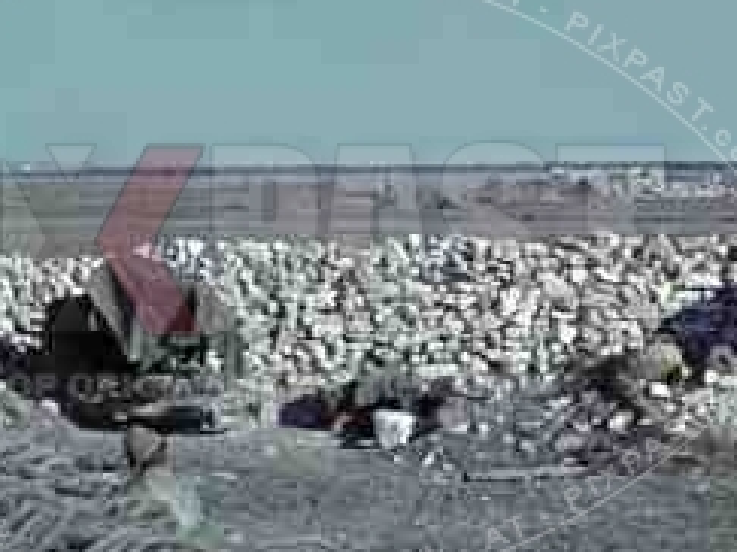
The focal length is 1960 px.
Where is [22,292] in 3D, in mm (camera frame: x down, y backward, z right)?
(176, -20555, -3653)

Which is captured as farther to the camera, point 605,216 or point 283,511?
point 605,216

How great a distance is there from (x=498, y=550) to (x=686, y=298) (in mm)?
7001

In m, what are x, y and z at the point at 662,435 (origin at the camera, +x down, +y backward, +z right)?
(1.28, -15.97, 2.35)

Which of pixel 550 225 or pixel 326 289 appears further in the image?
pixel 550 225

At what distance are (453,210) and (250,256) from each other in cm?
1777

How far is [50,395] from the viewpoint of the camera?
712 inches

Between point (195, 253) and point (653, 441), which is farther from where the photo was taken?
point (195, 253)

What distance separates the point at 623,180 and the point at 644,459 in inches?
1248

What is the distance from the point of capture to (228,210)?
44367 millimetres

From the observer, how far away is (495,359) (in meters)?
18.4

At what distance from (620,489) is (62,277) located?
8.35 metres

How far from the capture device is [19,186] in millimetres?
47115

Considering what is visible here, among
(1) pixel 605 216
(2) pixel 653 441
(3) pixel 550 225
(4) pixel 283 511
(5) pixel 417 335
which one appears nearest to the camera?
(4) pixel 283 511

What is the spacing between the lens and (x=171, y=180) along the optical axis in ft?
73.2

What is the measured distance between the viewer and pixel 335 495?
45.6 feet

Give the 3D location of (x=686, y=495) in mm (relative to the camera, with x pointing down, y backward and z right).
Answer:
(1551, -14050, 2237)

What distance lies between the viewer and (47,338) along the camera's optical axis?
18.5 metres

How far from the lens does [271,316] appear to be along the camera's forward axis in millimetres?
19421

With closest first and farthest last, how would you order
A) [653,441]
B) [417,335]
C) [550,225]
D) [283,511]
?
[283,511]
[653,441]
[417,335]
[550,225]

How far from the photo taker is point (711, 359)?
55.5 feet

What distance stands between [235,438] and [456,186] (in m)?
36.8

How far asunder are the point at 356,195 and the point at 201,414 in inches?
1283
